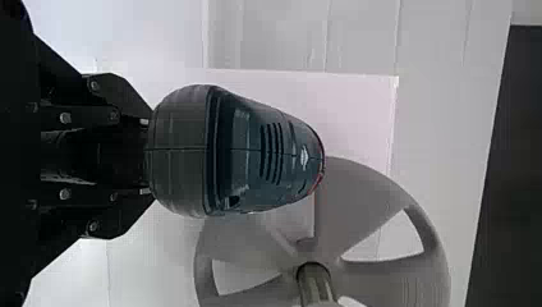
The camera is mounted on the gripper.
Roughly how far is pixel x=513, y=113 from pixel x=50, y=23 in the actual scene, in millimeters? Roughly 1608 millimetres.
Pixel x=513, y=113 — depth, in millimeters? Roughly 995 millimetres.
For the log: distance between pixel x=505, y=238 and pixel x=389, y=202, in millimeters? Roughly 1149 millimetres.
